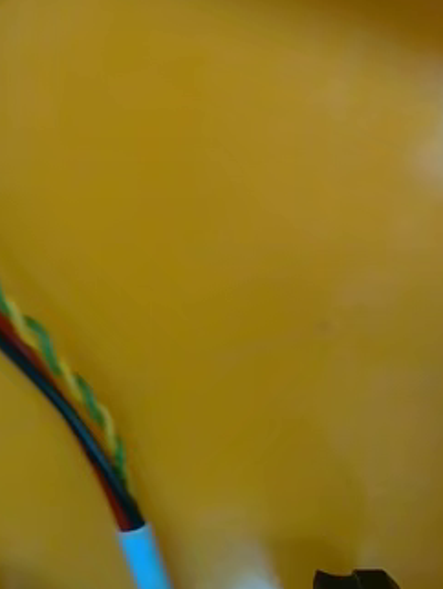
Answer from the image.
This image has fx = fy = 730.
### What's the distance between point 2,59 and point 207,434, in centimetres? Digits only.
5.8

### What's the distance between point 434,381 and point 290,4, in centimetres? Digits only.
5.5

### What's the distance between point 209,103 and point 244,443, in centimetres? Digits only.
4.8

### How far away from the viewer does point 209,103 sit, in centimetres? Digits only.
8.9

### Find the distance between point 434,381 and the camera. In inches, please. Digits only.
4.2

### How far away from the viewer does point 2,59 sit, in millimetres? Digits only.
84

